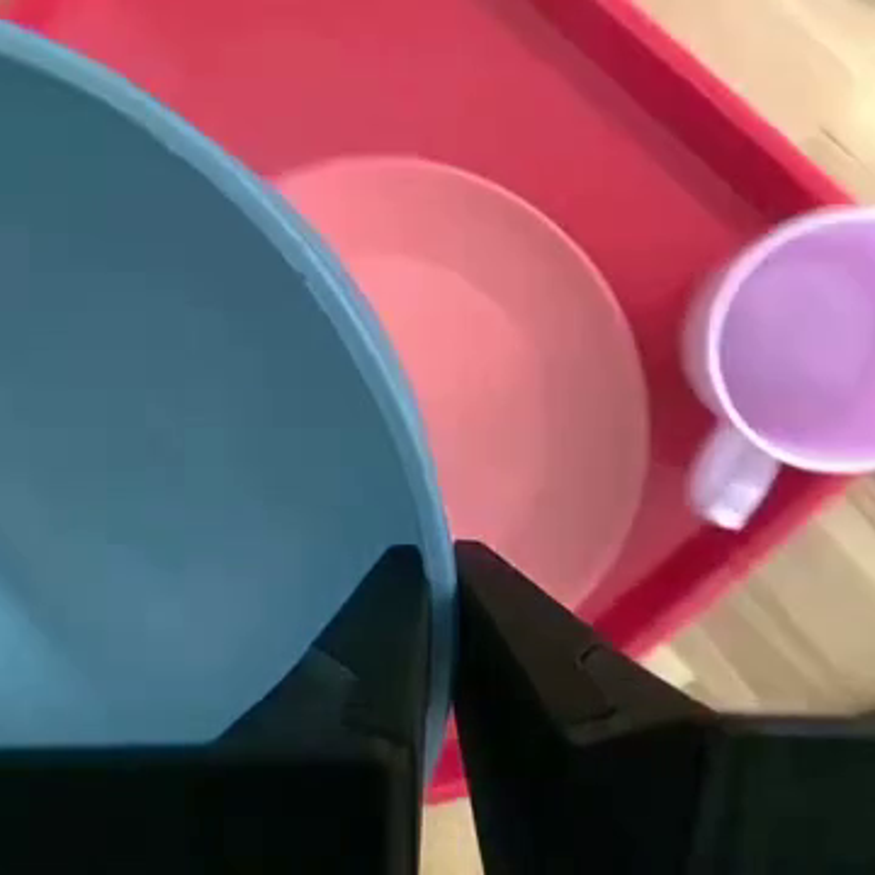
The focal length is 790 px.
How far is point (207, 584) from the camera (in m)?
0.144
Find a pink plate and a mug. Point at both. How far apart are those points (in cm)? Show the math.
Pink plate: at (489, 292), depth: about 36.9 cm
Mug: at (839, 341), depth: about 29.5 cm
Gap across the image: about 12.4 cm
Depth gap = 36.9 - 29.5 = 7.4 cm
Straight-line distance = sqrt(gap across the image^2 + depth gap^2) = sqrt(12.4^2 + 7.4^2) = 14.4 cm
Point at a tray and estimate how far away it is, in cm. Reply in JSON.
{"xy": [543, 93], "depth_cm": 35.6}
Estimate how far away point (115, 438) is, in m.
0.142
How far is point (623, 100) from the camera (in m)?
0.347
